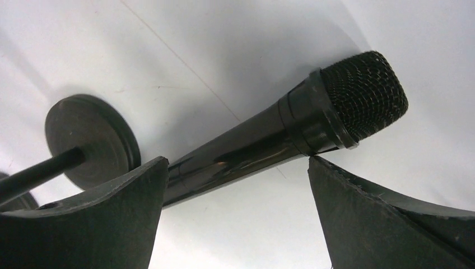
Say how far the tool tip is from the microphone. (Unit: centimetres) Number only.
7.2
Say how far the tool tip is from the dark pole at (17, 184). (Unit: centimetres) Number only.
16.8
